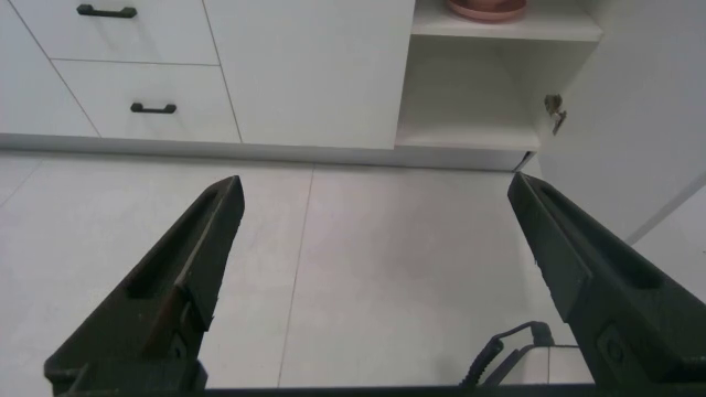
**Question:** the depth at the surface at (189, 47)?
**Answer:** 0.724 m

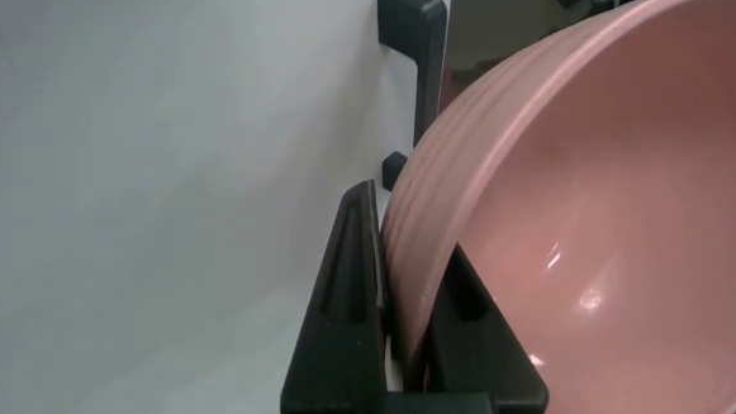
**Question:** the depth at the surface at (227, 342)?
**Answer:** 0.185 m

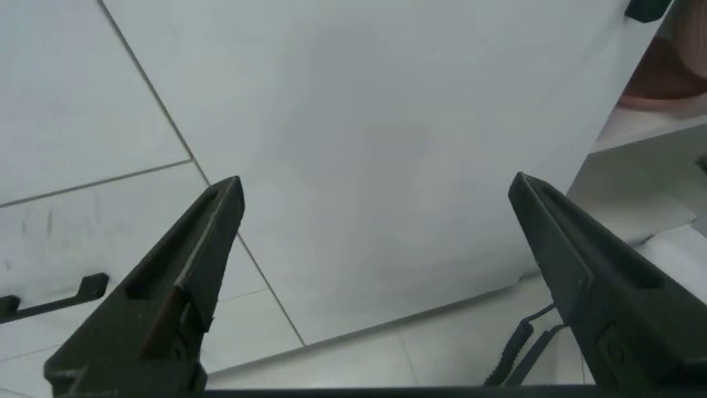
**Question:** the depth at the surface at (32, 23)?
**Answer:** 0.176 m

